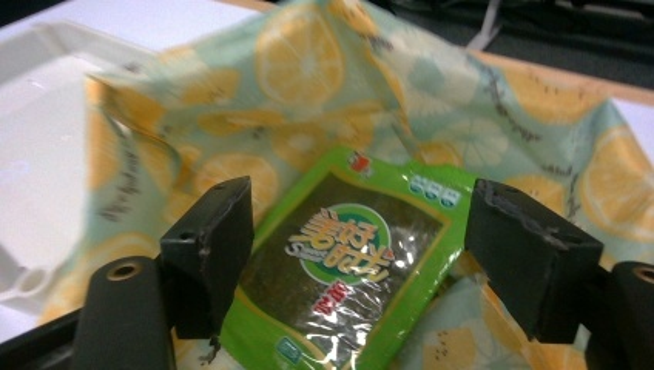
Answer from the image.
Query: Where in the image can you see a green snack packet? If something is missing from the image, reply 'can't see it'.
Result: (x=347, y=262)
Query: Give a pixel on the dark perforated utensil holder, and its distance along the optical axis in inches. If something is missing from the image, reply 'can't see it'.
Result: can't see it
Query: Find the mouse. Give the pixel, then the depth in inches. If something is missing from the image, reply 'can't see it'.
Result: can't see it
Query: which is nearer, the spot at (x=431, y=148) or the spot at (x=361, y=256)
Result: The spot at (x=361, y=256).
